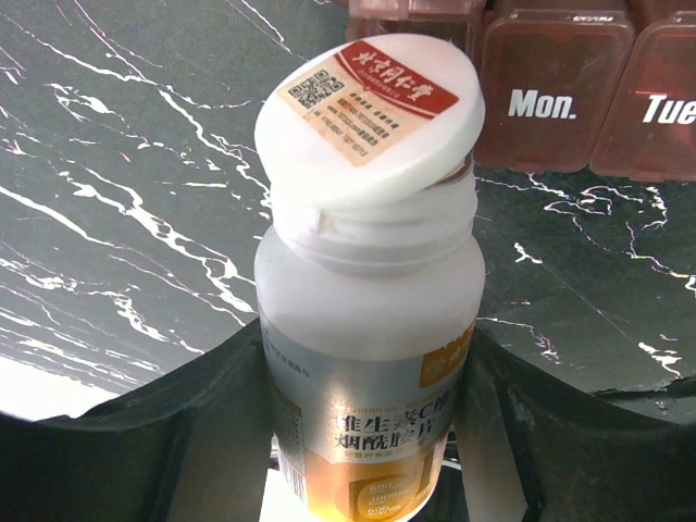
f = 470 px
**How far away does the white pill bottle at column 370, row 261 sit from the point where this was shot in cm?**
8 cm, roughly.

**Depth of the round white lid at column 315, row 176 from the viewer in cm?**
It's 7 cm away.

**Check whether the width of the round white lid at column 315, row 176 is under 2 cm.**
no

